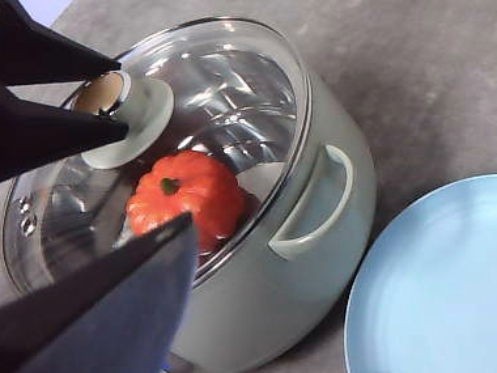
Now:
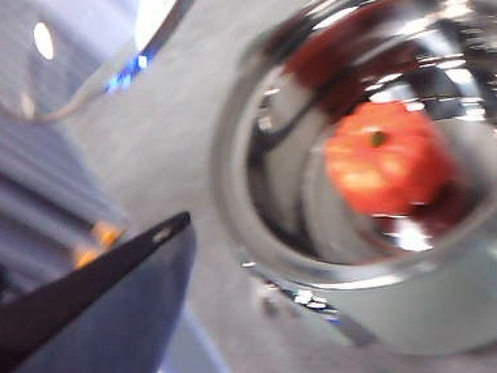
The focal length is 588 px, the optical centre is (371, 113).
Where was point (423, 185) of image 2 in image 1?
[220, 218]
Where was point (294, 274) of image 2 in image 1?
hidden
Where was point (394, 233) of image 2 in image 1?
hidden
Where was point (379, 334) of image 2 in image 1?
[194, 355]
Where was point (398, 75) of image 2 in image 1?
[194, 132]
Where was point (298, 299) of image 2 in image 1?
hidden
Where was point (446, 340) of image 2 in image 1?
[257, 345]
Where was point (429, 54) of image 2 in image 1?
[217, 107]
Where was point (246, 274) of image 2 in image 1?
hidden
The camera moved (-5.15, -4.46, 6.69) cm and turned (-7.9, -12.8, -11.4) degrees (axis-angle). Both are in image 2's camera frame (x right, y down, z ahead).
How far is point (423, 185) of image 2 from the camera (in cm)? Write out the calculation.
In image 1: (220, 218)
Lens distortion: small
With the camera's turn undone = (220, 218) rotated by (7.9, 12.8, 11.4) degrees = (346, 116)
Parallax in x = 346 − 423 = -77 px
Pixels from centre = 346 − 371 = -25 px
Depth = (focal length × move right − pixels from centre × move ahead) / parallax = (588 × (-5.15) − (-25) × 6.69) / (-77) = (-3028.2 − (-167.25)) / (-77) = -2860.95 / (-77) = 37.2 cm
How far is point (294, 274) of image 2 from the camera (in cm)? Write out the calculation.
In image 1: hidden, so can't triangulate
Estimated depth ≈ 31.7 cm
